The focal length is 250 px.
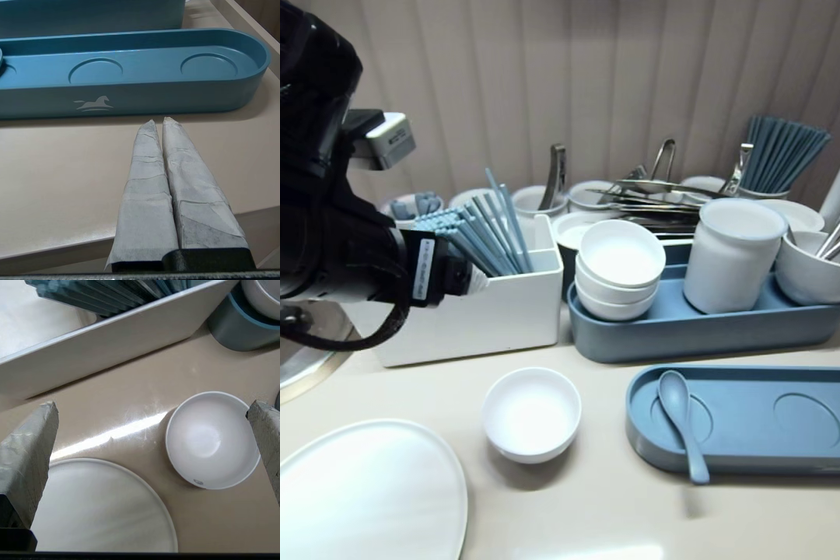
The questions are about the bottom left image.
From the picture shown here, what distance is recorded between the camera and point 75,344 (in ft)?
0.742

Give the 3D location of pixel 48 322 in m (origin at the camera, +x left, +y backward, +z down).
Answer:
(0.093, -0.254, -0.100)

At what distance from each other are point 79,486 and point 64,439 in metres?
0.076

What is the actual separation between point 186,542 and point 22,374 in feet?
1.063

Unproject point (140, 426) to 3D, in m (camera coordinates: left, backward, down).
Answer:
(0.000, -0.394, 0.009)

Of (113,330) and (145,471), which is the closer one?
(113,330)

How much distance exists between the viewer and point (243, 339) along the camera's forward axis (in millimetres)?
351

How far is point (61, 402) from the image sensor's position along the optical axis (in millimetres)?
391

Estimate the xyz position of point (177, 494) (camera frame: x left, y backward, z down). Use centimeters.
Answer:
(-5.7, -38.4, 11.3)

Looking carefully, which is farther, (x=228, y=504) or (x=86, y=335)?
(x=228, y=504)

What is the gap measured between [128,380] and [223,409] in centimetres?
15.1

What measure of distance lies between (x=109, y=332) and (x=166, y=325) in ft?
0.255

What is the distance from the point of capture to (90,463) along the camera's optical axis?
1.247 ft

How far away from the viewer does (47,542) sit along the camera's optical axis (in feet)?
1.200

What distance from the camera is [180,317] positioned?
0.264 metres

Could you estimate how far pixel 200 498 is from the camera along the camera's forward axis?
0.385 metres

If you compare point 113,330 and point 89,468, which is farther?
point 89,468

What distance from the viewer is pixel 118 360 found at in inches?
13.69

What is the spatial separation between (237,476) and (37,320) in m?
0.316

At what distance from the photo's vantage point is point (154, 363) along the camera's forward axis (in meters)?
0.402

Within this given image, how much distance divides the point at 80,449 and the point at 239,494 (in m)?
0.252
